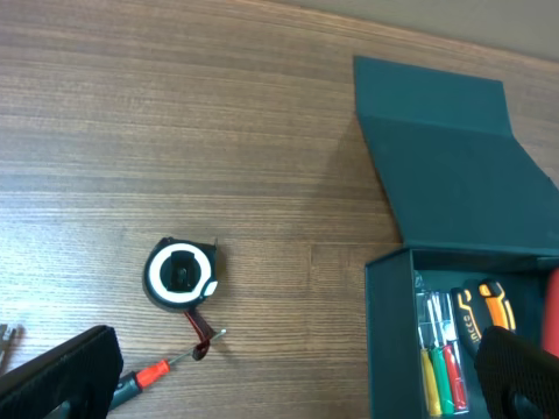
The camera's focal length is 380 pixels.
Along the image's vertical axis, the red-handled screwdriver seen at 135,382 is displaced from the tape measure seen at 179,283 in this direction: down.
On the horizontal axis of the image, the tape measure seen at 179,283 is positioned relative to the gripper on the left.
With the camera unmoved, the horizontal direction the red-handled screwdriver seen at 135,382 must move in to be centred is right.
